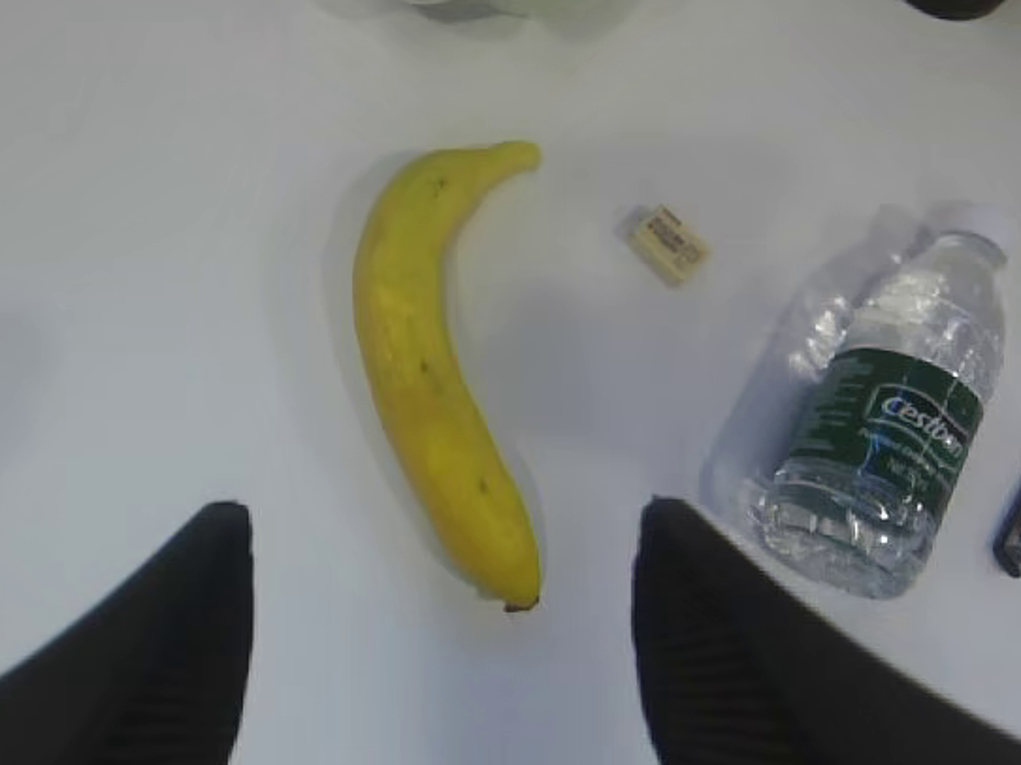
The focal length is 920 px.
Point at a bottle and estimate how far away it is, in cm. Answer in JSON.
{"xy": [852, 505], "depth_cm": 33.6}
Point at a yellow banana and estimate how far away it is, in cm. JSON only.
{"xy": [434, 421], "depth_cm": 33.9}
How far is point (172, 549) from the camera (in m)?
0.10
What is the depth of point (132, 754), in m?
0.08
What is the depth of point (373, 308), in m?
0.35
